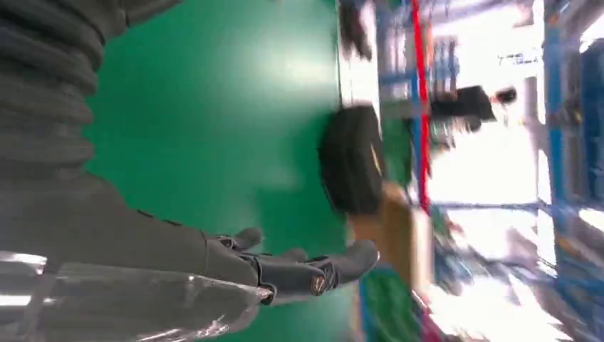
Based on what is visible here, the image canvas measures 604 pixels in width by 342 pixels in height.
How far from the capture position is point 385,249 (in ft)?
2.914

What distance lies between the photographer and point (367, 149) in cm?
73.2

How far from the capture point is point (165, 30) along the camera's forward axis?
330mm

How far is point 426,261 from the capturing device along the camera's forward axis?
710 mm

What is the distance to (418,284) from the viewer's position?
701 mm

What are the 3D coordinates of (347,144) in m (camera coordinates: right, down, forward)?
(0.103, -0.062, 0.683)

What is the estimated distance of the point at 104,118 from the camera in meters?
0.269

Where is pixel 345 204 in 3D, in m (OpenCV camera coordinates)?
(0.109, 0.076, 0.755)

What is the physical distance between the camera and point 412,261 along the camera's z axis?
0.707 metres

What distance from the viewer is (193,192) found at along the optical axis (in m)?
0.363

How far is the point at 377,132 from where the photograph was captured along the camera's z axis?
0.812m
